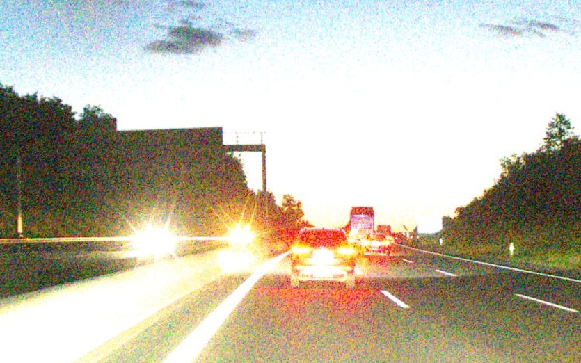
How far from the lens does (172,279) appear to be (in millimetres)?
24109

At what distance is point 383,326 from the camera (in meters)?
18.8

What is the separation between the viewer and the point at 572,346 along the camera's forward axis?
51.8ft

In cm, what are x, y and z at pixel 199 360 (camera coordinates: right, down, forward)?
(-109, 204, 1339)

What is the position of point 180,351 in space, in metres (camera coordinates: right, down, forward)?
(-1.39, 2.05, 14.18)

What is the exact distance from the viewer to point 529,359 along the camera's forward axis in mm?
13814

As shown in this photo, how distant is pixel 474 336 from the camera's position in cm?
1717

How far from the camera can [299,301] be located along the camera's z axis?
25334 mm

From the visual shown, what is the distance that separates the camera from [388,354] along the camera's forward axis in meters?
14.4

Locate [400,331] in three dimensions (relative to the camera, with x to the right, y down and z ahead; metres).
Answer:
(1.75, 2.27, 17.78)

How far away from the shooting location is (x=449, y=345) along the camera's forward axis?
15655 millimetres

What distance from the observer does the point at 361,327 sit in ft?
60.0

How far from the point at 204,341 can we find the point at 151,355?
2.00 meters
